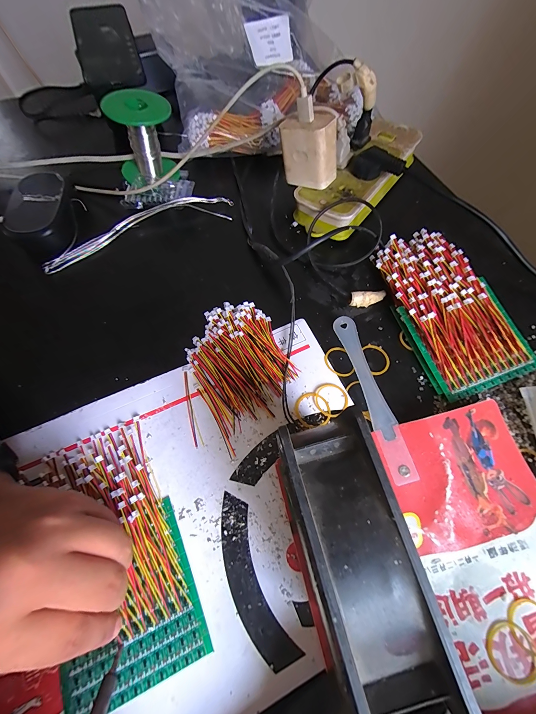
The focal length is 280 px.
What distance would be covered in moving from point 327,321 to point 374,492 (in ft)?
0.641

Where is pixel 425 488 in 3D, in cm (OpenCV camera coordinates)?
(12.4, 10.3, 22.2)

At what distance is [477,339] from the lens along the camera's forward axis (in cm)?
26.2

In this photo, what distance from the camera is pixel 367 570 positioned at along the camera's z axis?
4.25 inches

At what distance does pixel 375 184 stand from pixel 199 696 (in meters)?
0.464

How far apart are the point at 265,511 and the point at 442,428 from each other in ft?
0.519

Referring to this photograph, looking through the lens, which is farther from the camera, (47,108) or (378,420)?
(47,108)

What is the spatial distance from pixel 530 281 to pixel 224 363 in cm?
34.1

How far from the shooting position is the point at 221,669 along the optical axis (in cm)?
18.6

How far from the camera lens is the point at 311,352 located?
27.4cm

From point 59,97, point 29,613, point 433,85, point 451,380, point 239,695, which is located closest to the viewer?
point 29,613

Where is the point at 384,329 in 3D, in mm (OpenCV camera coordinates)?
(120, -28, 288)

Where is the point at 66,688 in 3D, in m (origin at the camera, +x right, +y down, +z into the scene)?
(-0.129, 0.212, 0.180)

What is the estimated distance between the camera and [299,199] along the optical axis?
31.4 centimetres

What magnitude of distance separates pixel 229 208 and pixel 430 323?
0.887 feet

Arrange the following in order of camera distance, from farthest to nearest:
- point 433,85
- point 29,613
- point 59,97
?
1. point 433,85
2. point 59,97
3. point 29,613

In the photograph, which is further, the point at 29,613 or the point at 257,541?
the point at 257,541

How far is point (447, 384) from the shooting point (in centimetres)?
25.7

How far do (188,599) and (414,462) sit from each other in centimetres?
19.7

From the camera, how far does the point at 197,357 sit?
0.876ft

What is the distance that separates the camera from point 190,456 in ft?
0.772

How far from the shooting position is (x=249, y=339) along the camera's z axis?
26.4 centimetres
